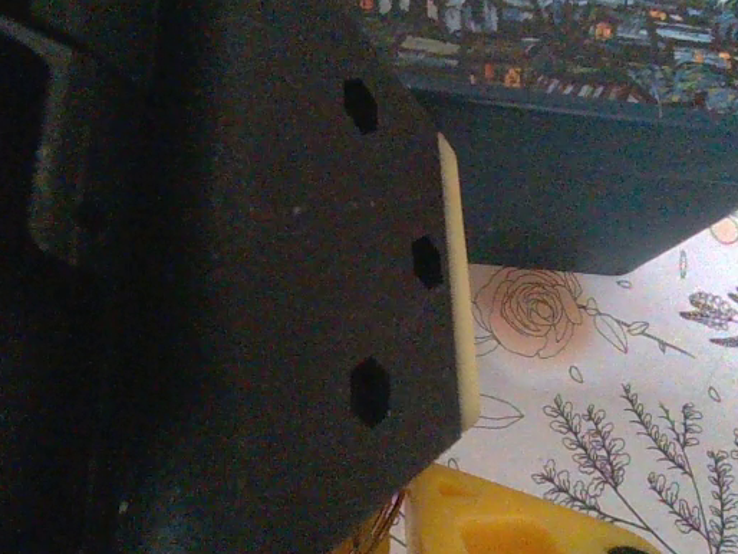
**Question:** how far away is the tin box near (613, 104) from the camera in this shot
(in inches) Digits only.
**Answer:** 3.4

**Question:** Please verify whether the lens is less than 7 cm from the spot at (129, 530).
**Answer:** yes

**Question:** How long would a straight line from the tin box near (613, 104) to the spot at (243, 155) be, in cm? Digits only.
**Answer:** 6.6

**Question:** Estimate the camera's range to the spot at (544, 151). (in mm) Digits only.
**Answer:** 96

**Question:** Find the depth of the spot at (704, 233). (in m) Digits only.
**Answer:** 0.162

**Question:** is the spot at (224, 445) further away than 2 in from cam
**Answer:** no

